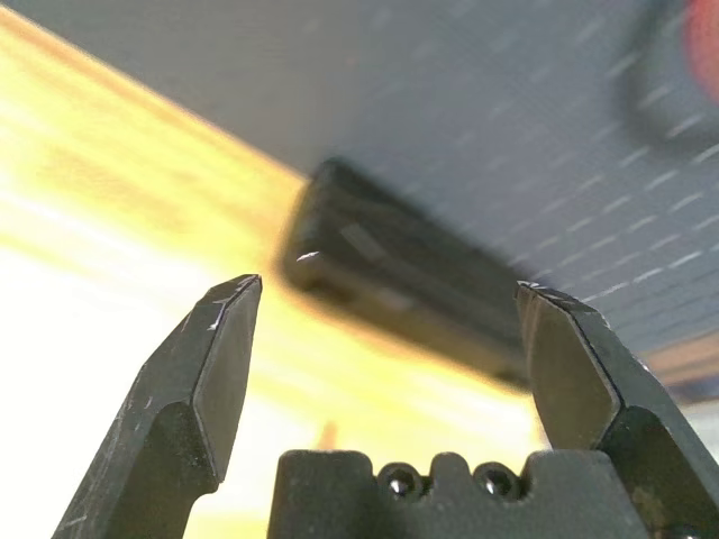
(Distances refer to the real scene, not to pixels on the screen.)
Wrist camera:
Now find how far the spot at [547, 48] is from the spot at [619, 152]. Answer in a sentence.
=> I'd say 2.9 in.
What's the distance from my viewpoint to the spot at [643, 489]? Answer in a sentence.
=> I'd say 2.9 in.
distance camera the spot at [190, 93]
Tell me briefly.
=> Looks like 9.8 in.
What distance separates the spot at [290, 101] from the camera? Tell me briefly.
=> Roughly 9.6 in.
